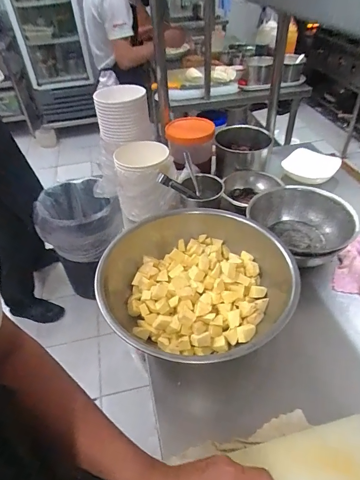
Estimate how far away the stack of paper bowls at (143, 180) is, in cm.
87.4
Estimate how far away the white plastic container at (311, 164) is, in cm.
100.5
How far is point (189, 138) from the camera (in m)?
0.933
